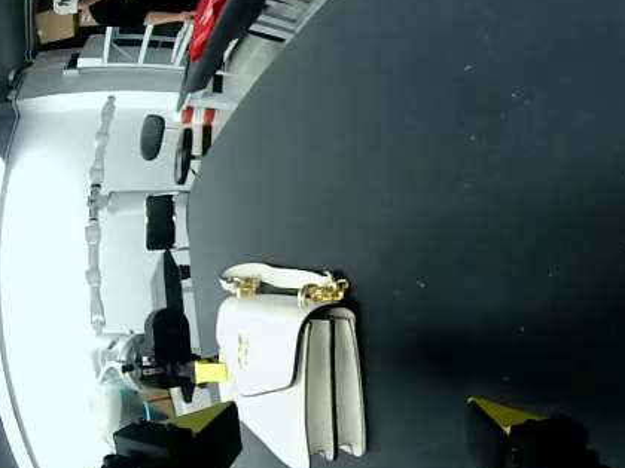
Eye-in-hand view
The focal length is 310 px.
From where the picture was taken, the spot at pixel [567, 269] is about 0.107 m away.
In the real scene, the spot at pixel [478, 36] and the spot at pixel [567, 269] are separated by 0.144 m, point to point.
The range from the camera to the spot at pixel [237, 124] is 0.477 m.
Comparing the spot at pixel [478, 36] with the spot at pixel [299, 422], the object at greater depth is the spot at pixel [299, 422].
